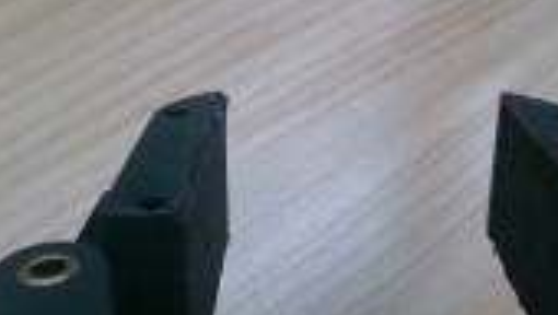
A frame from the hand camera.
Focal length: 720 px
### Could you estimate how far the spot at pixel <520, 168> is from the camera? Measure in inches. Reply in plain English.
From the viewpoint of this photo, the spot at pixel <520, 168> is 3.7 inches away.

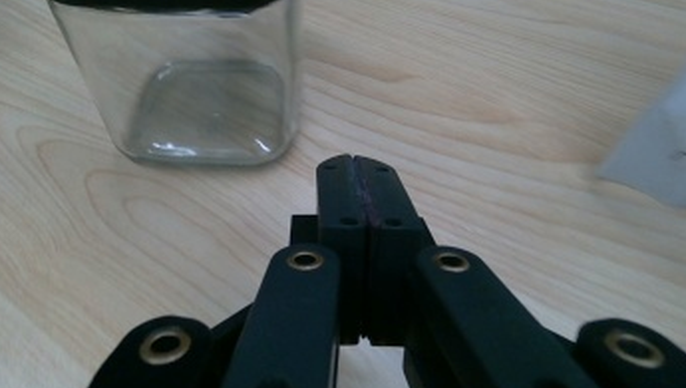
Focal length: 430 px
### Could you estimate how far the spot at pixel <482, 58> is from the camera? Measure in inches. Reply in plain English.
From the viewpoint of this photo, the spot at pixel <482, 58> is 8.7 inches away.

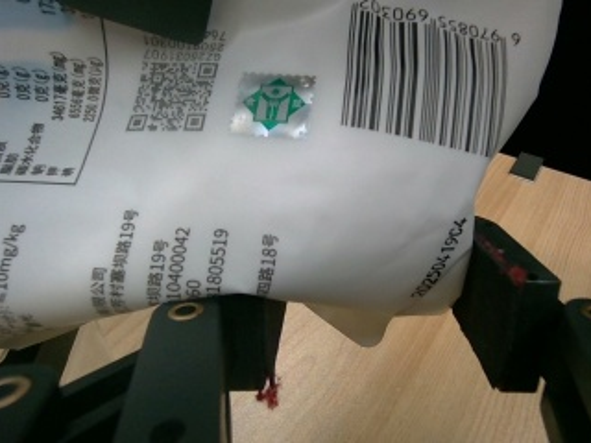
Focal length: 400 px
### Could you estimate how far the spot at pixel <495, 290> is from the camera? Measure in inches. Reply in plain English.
From the viewpoint of this photo, the spot at pixel <495, 290> is 2.6 inches away.

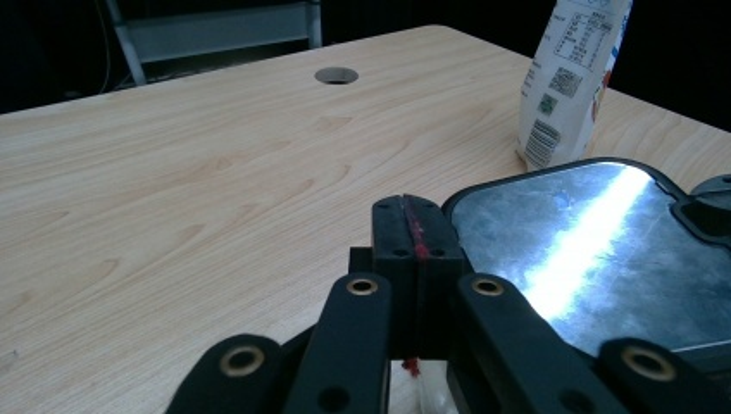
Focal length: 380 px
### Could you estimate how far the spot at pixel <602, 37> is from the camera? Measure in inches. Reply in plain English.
From the viewpoint of this photo, the spot at pixel <602, 37> is 8.9 inches away.

